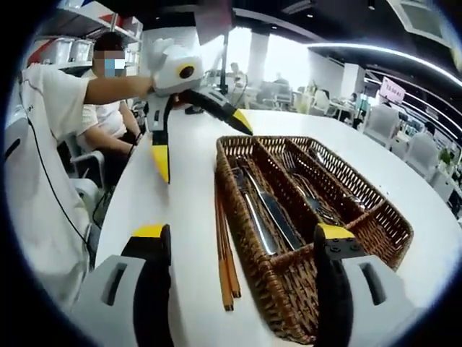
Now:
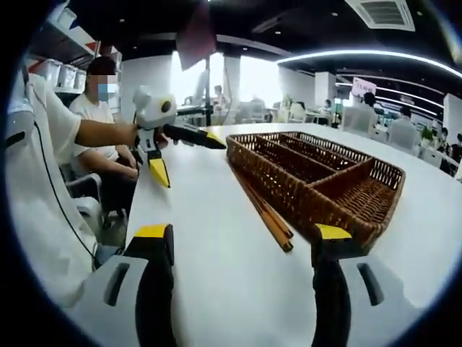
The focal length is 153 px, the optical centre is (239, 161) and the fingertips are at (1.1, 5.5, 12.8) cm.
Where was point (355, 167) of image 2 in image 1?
[359, 220]
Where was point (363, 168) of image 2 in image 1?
[369, 216]
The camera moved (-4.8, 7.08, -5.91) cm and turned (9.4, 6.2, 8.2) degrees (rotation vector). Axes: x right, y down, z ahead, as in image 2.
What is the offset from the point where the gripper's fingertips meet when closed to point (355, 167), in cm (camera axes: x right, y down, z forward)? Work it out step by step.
Match in image 1: (359, 220)
Lens distortion: too large to triangulate
Depth by eye: about 20.3 cm
Right of the camera: about 19.6 cm
Down from the camera: about 1.0 cm
Offset = (right, down, depth) - fingertips = (19.6, 1.0, 20.3) - (1.1, 5.5, 12.8) = (18.5, -4.5, 7.5) cm
Between the fingers? no
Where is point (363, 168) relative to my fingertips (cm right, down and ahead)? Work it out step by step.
Match in image 1: (369, 216)
Lens distortion: too large to triangulate
Depth by eye: about 22.3 cm
Right of the camera: about 24.0 cm
Down from the camera: about 1.3 cm
Offset = (right, down, depth) - fingertips = (24.0, 1.3, 22.3) - (1.1, 5.5, 12.8) = (22.9, -4.2, 9.5) cm
Between the fingers? no
